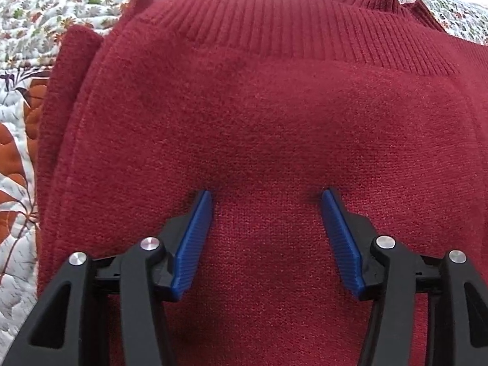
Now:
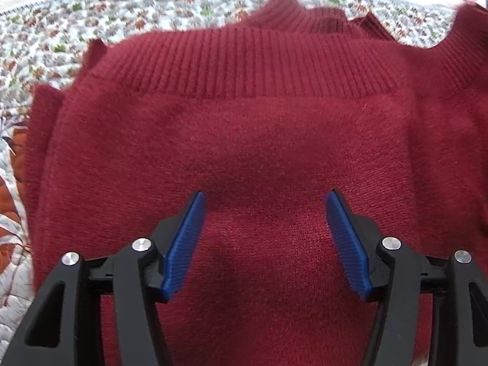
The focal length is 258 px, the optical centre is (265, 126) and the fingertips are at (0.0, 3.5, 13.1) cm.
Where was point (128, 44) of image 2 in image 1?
out of view
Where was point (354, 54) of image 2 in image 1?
[414, 35]
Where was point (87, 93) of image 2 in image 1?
[134, 37]
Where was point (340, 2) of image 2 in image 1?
out of view
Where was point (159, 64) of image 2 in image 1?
[217, 16]
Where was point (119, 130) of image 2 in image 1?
[169, 81]
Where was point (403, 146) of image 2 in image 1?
[468, 129]
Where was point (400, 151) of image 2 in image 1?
[465, 132]
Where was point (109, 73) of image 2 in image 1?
[161, 19]
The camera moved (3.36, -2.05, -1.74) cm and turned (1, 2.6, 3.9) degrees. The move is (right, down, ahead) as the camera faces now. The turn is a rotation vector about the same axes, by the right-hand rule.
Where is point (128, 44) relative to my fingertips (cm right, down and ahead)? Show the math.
Match in image 1: out of view, so can't triangulate
Depth by eye ≈ 16.9 cm
Right of the camera ≈ -10.4 cm
Down from the camera ≈ -6.2 cm
Offset = (right, down, depth) - fingertips = (-10.4, -6.2, 16.9) - (0.0, 3.5, 13.1) = (-10.4, -9.7, 3.8) cm
Would closing now pinch that exact spot? no
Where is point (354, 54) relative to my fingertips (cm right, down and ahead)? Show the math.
Match in image 1: (414, 35)
Lens distortion: too large to triangulate
Depth by eye ≈ 21.0 cm
Right of the camera ≈ 7.8 cm
Down from the camera ≈ -6.3 cm
Offset = (right, down, depth) - fingertips = (7.8, -6.3, 21.0) - (0.0, 3.5, 13.1) = (7.8, -9.8, 7.9) cm
Would closing now pinch that exact spot? no
